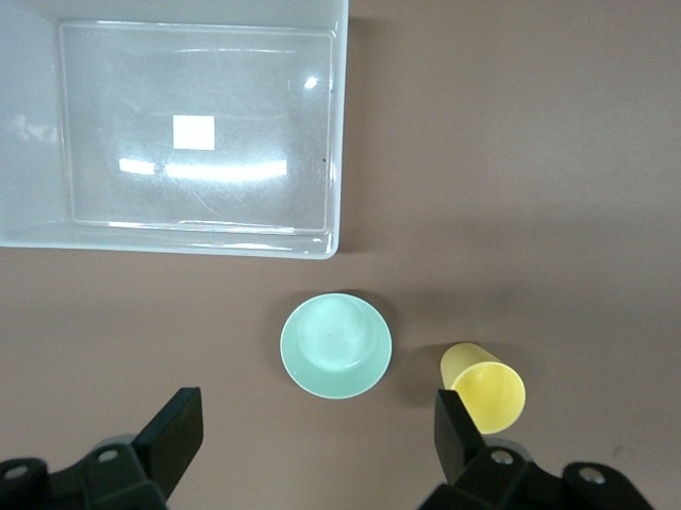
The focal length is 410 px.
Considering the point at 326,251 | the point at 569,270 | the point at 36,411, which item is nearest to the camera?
the point at 326,251

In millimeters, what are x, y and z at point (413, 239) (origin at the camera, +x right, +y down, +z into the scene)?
(78, -22, 464)

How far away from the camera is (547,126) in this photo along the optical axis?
44.3 cm

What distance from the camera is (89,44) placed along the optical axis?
17.03 inches

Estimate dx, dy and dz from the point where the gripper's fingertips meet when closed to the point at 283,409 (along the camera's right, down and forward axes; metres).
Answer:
(-0.063, 0.120, 0.335)

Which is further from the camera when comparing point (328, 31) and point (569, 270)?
point (569, 270)

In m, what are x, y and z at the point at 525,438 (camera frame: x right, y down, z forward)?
(0.223, 0.221, 0.504)

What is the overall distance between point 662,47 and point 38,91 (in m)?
0.646

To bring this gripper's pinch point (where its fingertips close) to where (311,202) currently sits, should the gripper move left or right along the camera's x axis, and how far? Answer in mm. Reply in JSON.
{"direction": "left", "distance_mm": 26}

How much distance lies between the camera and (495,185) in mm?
454

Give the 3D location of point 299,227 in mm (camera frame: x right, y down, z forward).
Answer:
(-50, -35, 463)

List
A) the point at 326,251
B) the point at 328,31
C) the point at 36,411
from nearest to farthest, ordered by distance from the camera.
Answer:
the point at 326,251, the point at 328,31, the point at 36,411

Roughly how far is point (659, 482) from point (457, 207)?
0.434 m

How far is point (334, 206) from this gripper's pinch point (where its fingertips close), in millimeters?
229

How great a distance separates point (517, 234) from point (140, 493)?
452 mm

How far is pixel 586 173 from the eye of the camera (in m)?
0.451

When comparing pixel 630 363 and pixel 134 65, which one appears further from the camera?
pixel 630 363

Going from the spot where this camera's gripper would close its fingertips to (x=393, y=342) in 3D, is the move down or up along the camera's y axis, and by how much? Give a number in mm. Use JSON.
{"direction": "down", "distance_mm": 36}

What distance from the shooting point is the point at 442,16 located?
42.6 cm

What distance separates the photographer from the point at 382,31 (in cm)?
42.9

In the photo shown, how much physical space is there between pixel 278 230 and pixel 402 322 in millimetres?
178

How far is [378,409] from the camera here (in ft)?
1.637

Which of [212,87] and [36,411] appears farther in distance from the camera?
[36,411]

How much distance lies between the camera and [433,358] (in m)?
0.488

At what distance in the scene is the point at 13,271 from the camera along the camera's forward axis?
47.2 cm

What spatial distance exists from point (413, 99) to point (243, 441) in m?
0.449

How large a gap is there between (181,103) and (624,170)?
19.26 inches
